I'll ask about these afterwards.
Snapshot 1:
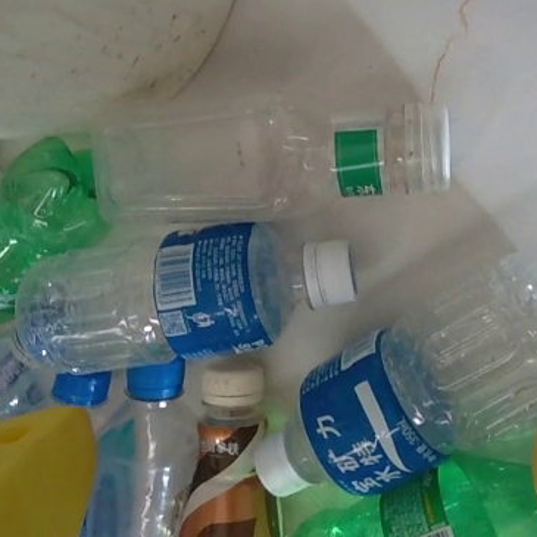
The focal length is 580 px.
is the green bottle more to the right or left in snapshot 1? left
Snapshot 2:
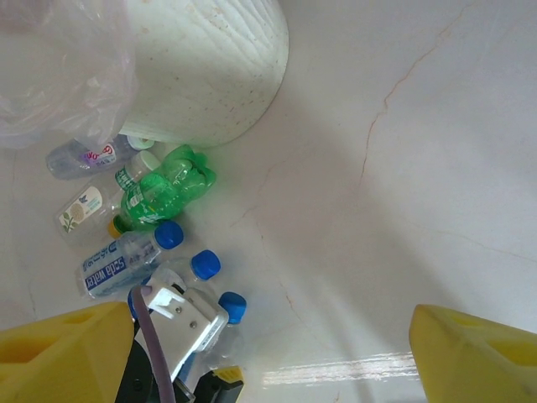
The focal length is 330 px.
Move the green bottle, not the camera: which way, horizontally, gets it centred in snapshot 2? right
